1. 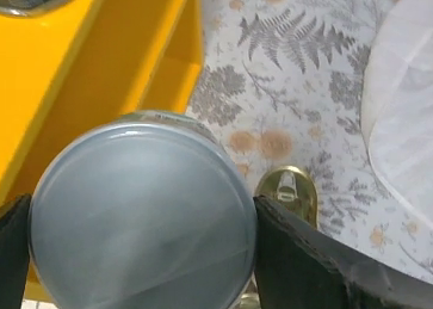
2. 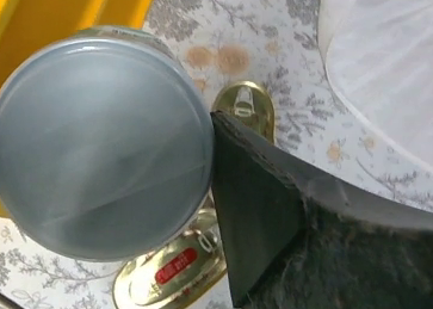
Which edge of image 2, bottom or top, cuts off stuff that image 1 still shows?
top

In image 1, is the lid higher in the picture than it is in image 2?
no

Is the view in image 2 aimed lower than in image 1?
yes

